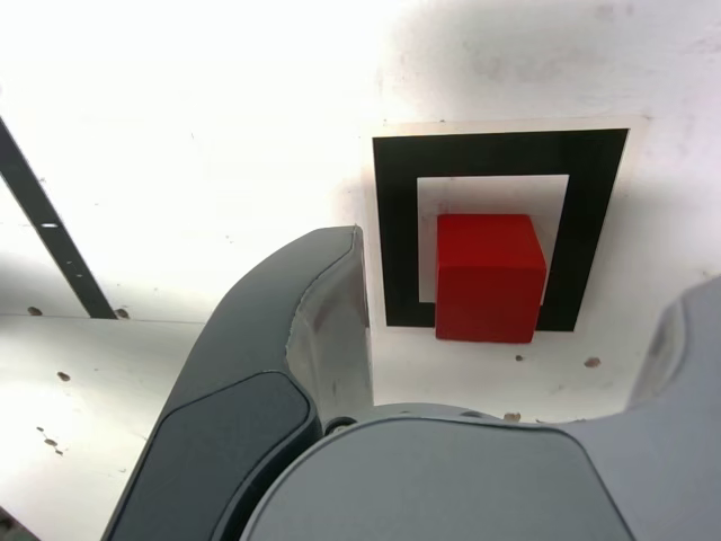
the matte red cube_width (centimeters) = 4.0
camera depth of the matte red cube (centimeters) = 16.6
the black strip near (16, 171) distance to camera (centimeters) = 21.7
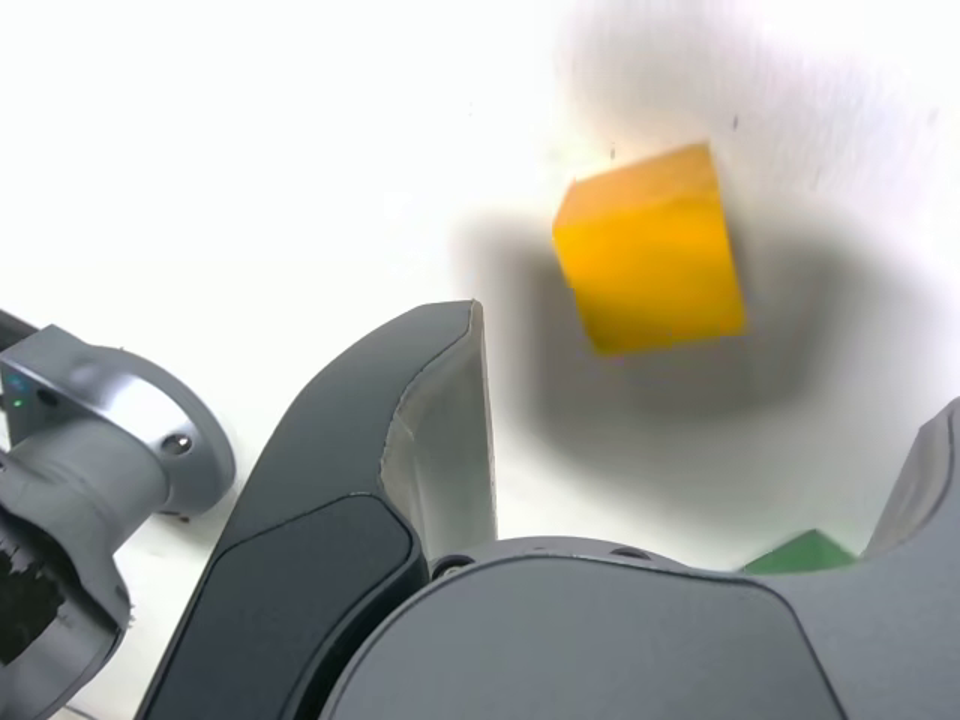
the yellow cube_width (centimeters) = 4.0
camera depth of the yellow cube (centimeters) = 14.3
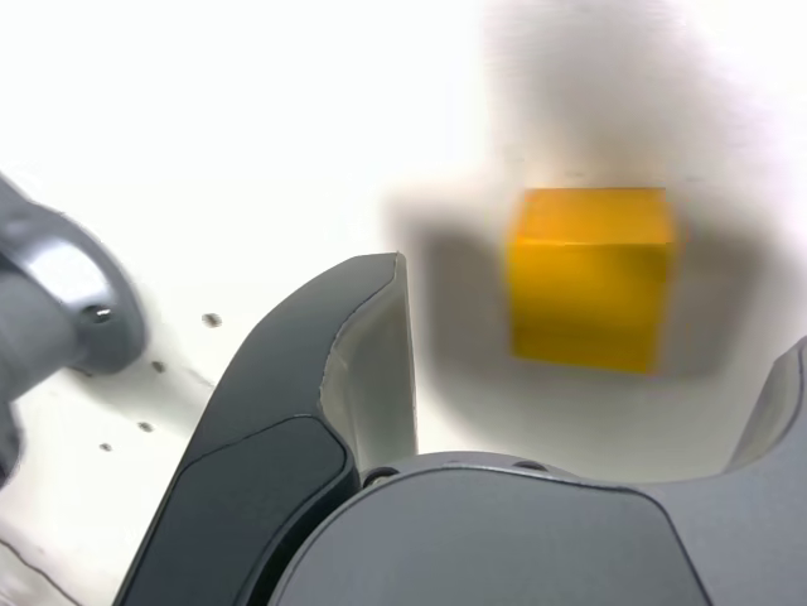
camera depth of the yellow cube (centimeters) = 12.2
